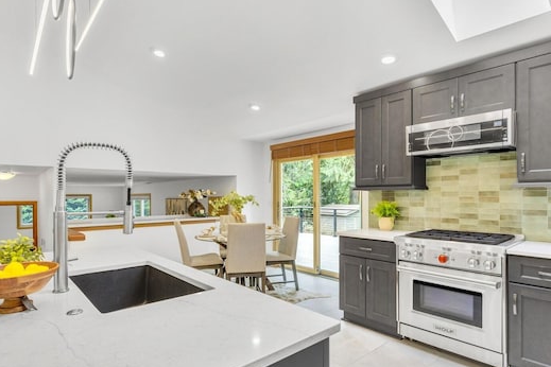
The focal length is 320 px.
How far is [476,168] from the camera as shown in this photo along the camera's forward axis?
2951mm

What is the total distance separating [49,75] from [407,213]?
14.0ft

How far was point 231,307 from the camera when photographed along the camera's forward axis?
3.77 ft

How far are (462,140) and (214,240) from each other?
2.61 meters

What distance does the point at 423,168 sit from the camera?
3.20 m

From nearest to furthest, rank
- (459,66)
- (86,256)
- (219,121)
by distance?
(86,256)
(459,66)
(219,121)

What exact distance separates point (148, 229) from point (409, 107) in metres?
3.72

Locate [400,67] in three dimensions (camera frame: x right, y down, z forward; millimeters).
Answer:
(1084, -1013, 2858)

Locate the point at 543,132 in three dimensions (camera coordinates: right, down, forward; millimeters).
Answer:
(1864, -361, 2340)

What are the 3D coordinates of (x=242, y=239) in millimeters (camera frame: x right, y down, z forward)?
(-351, 583, 3380)

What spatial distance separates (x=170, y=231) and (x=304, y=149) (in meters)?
2.43

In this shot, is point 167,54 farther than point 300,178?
No

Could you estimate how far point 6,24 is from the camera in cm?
316

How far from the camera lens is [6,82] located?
3314 millimetres

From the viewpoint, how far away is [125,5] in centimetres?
274

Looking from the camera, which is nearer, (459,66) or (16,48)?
(459,66)

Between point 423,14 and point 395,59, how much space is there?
20.1 inches

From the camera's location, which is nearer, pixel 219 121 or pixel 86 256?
pixel 86 256

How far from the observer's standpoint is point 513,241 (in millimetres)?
2509

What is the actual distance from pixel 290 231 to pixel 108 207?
6859 mm

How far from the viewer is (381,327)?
9.64 ft

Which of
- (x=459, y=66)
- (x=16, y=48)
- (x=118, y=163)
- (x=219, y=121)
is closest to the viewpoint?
(x=459, y=66)

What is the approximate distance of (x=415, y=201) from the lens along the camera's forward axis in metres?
3.37
